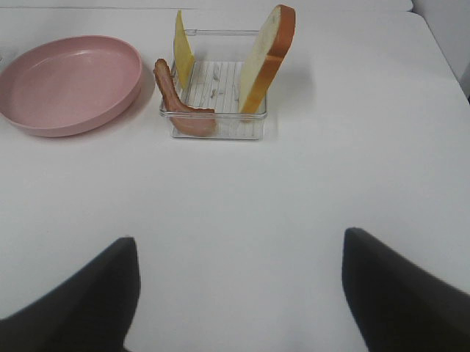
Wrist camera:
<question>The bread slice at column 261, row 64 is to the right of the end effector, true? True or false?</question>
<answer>true</answer>
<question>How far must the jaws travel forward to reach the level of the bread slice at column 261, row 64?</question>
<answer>34.3 cm</answer>
